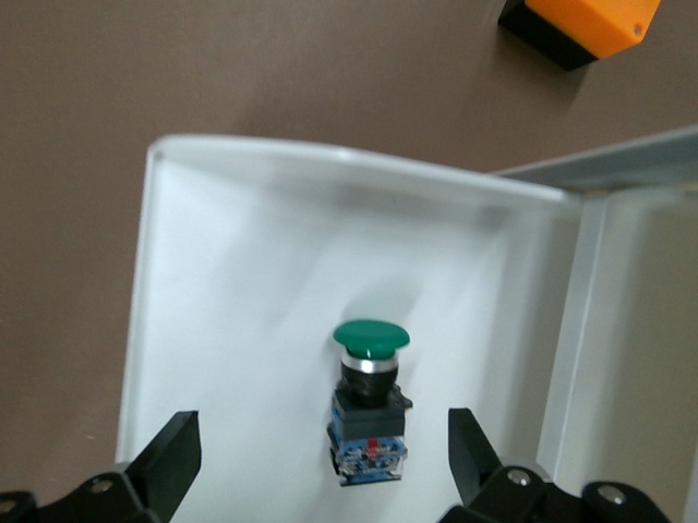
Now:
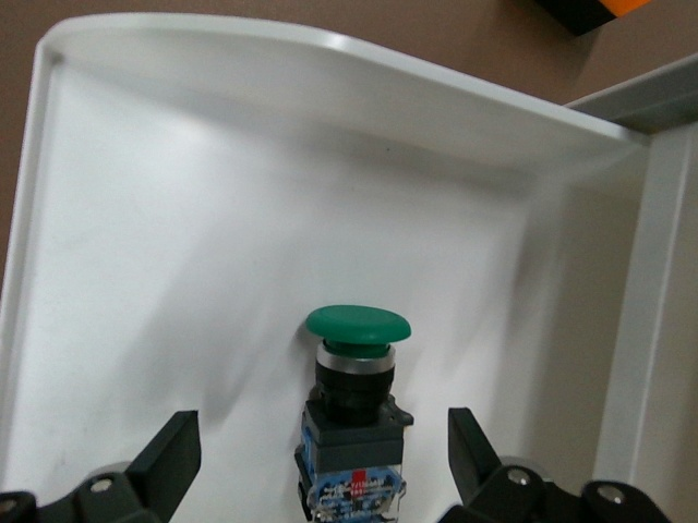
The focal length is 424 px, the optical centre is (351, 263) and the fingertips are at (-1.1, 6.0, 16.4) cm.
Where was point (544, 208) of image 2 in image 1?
[517, 242]
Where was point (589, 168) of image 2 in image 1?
[545, 214]
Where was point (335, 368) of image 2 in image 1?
[354, 368]
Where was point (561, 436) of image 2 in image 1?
[532, 419]
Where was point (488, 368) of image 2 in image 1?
[475, 366]
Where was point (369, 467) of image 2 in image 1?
[380, 437]
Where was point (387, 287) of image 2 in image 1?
[395, 305]
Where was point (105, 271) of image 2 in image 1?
[193, 300]
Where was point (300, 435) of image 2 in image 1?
[330, 414]
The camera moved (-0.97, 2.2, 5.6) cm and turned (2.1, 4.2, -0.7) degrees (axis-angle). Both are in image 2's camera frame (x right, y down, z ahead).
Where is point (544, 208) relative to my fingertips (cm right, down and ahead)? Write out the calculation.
Match in image 1: (517, 242)
Lens distortion: small
With the camera's turn undone = (517, 242) rotated by (-2.1, -4.2, 0.7) degrees = (482, 260)
Disparity in x = 482 - 544 = -62 px
Pixels from centre = 482 - 351 = 131 px
Depth = (focal length * move right - pixels from centre * move ahead) / disparity = (424 * (-0.97) - 131 * 5.6) / (-62) = (-411.28 - 733.6) / (-62) = -1144.88 / (-62) = 18.5 cm
Right of the camera = (x - centre x) * depth / focal length = (544 - 351) * 18.5 / 424 = 8.4 cm
Down from the camera = (y - centre y) * depth / focal length = (208 - 263) * 18.5 / 424 = -2.4 cm
From the fingertips = (right, down, depth) - fingertips = (8.4, -2.4, 18.5) - (-1.1, 6.0, 16.4) = (9.5, -8.4, 2.1) cm
Between the fingers? no
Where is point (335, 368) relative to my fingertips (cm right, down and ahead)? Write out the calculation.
Match in image 1: (354, 368)
Lens distortion: small
With the camera's turn undone = (354, 368) rotated by (-2.1, -4.2, 0.7) degrees = (321, 385)
Disparity in y = 385 - 368 = 17 px
Pixels from centre = 385 - 263 = 122 px
Depth = (focal length * move down - pixels from centre * move ahead) / disparity = (424 * 2.2 - 122 * 5.6) / 17 = (932.8 - 683.2) / 17 = 249.6 / 17 = 14.7 cm
Right of the camera = (x - centre x) * depth / focal length = (335 - 351) * 14.7 / 424 = -0.6 cm
Down from the camera = (y - centre y) * depth / focal length = (368 - 263) * 14.7 / 424 = 3.6 cm
From the fingertips = (right, down, depth) - fingertips = (-0.6, 3.6, 14.7) - (-1.1, 6.0, 16.4) = (0.5, -2.4, -1.7) cm
Between the fingers? no
